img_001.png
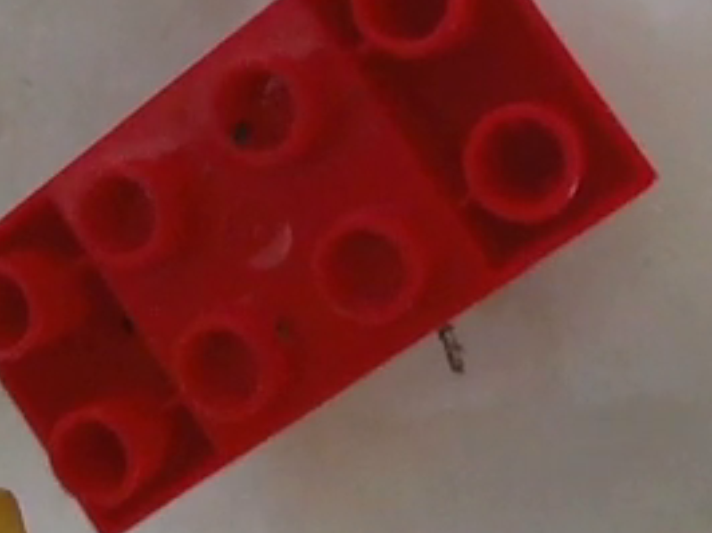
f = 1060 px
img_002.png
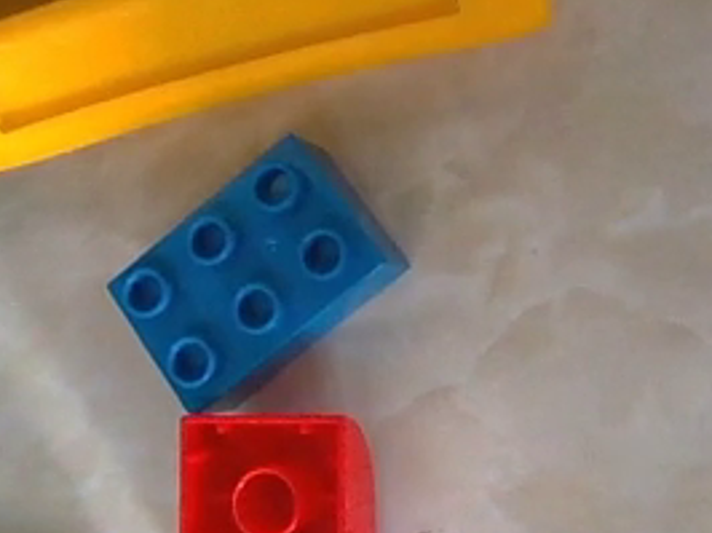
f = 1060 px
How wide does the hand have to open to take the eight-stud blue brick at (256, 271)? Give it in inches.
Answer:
1.3 in
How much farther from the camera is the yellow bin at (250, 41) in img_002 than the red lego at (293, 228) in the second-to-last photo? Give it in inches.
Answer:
3.8 in
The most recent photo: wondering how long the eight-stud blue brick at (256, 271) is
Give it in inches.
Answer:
1.9 in
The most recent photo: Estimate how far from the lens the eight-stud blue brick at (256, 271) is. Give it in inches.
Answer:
7.8 in
